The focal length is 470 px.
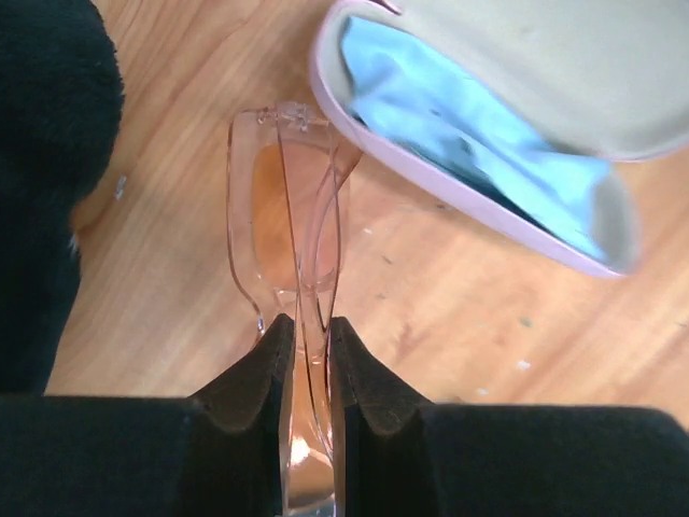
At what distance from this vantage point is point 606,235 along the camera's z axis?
0.20m

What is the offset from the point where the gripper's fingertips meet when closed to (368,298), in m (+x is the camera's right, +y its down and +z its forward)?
(0.021, -0.001, 0.073)

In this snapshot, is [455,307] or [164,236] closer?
[164,236]

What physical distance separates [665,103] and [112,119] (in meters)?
0.24

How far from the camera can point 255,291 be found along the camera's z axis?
20.5 centimetres

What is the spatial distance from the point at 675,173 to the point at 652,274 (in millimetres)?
53

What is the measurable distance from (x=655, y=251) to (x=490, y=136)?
12.9 cm

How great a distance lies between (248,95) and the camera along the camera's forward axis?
18.1cm

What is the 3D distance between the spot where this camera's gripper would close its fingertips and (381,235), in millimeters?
76

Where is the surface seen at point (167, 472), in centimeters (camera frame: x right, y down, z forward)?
(-1.3, 1.5, 3.2)

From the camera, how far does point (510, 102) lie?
8.07 inches

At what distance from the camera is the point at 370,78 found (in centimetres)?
17.4

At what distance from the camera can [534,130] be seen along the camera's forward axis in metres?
0.21

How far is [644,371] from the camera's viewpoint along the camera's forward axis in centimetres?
27.9

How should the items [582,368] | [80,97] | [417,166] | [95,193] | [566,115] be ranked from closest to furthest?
[80,97] < [417,166] < [95,193] < [566,115] < [582,368]

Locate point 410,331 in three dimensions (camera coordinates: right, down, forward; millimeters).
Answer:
(32, 36, 233)

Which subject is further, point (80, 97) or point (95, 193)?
point (95, 193)

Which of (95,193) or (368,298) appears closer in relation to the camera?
(95,193)

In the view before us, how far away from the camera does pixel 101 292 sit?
0.627 feet

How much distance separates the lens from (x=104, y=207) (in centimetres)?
18.1

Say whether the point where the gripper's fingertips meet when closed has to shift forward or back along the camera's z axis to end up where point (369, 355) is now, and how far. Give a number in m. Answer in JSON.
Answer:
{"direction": "back", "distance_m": 0.044}

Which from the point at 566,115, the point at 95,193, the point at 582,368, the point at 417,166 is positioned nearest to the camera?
the point at 417,166

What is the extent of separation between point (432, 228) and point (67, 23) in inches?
6.37

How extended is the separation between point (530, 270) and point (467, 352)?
0.05 m

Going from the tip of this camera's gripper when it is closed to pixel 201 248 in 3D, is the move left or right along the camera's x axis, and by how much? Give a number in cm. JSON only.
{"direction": "left", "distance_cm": 5.1}

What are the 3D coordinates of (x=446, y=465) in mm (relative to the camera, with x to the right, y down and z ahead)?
(7, 14, 31)

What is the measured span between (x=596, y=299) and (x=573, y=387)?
54 mm
